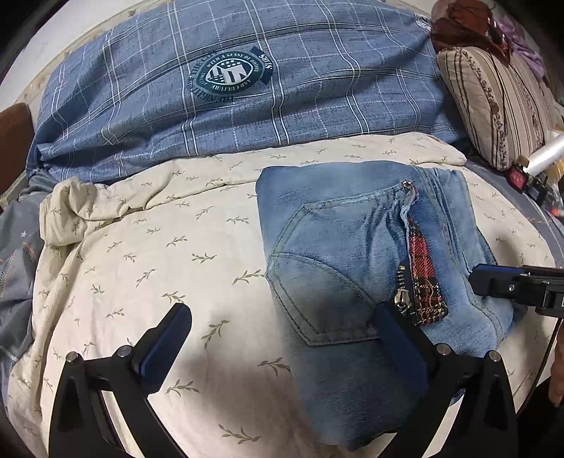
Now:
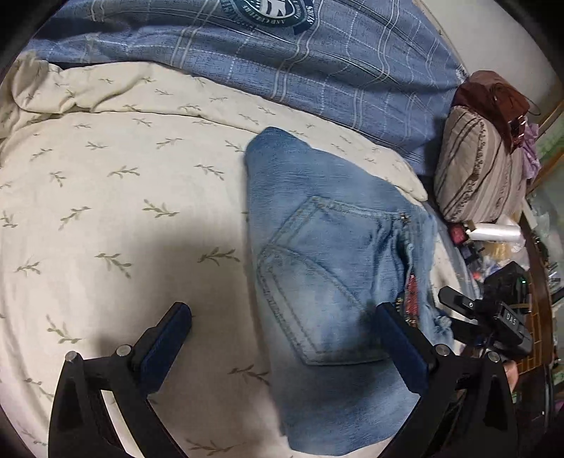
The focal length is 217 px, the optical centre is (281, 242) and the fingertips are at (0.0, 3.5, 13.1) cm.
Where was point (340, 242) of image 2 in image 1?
[330, 233]
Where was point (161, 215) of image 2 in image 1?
[204, 260]
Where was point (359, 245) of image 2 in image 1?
[350, 230]
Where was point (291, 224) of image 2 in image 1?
[284, 234]
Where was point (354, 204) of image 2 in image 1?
[345, 196]
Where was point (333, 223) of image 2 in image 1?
[322, 220]
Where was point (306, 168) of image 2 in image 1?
[289, 186]
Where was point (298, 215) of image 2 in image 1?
[289, 225]
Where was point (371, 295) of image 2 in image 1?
[366, 272]
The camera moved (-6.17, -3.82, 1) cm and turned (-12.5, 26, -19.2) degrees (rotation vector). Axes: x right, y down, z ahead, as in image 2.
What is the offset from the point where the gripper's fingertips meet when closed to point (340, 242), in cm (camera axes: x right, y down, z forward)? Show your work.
In image 1: (330, 233)
Lens distortion: small
Without the rotation = (330, 233) rotated by (12.5, -26, 19.2) degrees = (240, 185)
Disparity in x = 240 - 340 = -100 px
Pixels from centre = 240 - 281 = -41 px
Depth = (focal length * move right - pixels from centre * move ahead) / disparity = (217 * (-6.17) - (-41) * 1) / (-100) = (-1338.89 - (-41)) / (-100) = -1297.89 / (-100) = 13.0 cm
Right of the camera = (x - centre x) * depth / focal length = (340 - 281) * 13.0 / 217 = 3.5 cm
Down from the camera = (y - centre y) * depth / focal length = (242 - 242) * 13.0 / 217 = 0.0 cm
From the fingertips = (right, down, depth) - fingertips = (3.5, 0.0, 13.0) - (0.0, 3.5, 13.1) = (3.5, -3.5, -0.1) cm
Between the fingers? no
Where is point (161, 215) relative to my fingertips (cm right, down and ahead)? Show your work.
In image 1: (204, 260)
Lens distortion: too large to triangulate
Depth by eye: about 12.7 cm
Right of the camera: about -7.9 cm
Down from the camera: about -1.8 cm
From the fingertips = (right, down, depth) - fingertips = (-7.9, -1.8, 12.7) - (0.0, 3.5, 13.1) = (-7.9, -5.3, -0.4) cm
Between the fingers? no
